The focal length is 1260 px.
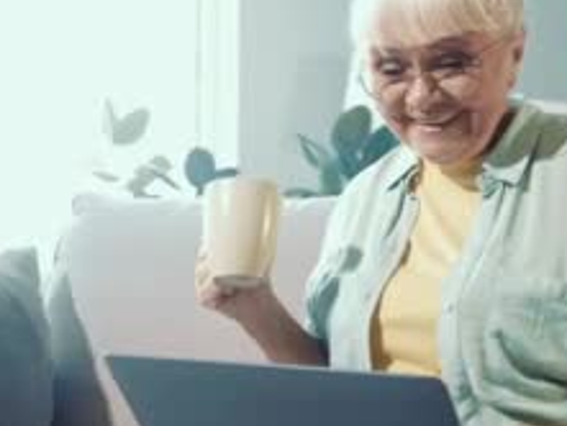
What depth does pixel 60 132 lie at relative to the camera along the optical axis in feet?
12.9

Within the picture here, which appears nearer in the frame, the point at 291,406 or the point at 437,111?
the point at 291,406

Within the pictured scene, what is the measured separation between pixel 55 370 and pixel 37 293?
118mm

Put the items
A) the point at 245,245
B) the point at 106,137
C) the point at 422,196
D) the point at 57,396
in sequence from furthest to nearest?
the point at 106,137
the point at 57,396
the point at 422,196
the point at 245,245

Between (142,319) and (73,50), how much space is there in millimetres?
2358

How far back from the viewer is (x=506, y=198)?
123 cm

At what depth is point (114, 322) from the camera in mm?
1806

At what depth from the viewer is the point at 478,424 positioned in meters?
1.18

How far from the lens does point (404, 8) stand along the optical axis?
122 centimetres

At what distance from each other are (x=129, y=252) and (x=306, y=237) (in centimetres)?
28

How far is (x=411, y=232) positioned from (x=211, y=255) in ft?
0.89

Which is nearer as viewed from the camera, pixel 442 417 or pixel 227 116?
pixel 442 417

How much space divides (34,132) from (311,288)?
2.65m

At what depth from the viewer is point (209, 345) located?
1.74 metres

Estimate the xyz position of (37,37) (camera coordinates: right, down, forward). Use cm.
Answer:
(-78, -56, 396)

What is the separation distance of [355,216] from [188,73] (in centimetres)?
280

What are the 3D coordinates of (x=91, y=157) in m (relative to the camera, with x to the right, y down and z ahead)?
(-0.60, -0.17, 3.88)

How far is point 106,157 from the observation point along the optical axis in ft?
12.9

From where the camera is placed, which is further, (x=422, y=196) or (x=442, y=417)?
(x=422, y=196)

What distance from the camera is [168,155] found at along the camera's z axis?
4.08 metres

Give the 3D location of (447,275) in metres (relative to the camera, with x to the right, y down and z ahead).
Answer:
(0.16, 0.06, 1.23)

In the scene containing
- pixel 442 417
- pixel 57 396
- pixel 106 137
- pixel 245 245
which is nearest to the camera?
pixel 442 417

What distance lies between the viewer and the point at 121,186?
3637 millimetres
